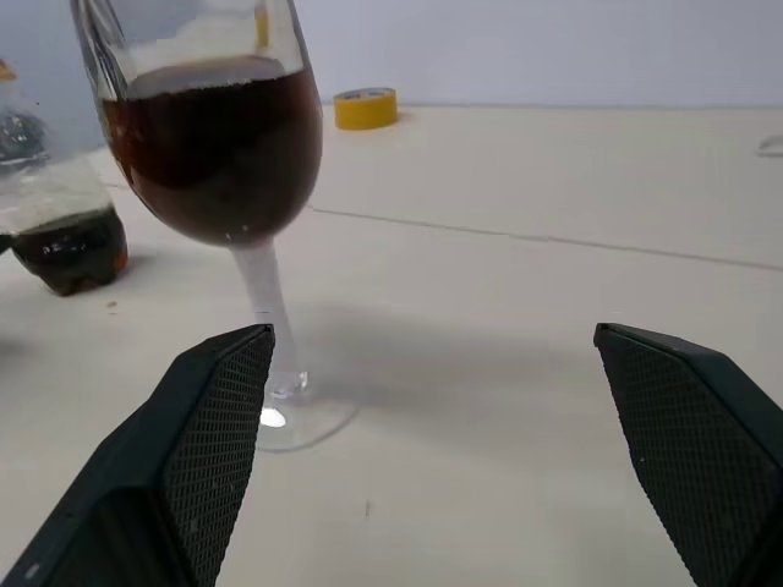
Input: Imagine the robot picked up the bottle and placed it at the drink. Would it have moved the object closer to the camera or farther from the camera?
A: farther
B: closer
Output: B: closer
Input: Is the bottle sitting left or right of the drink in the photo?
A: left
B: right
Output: A: left
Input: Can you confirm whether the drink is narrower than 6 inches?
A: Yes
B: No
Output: A: Yes
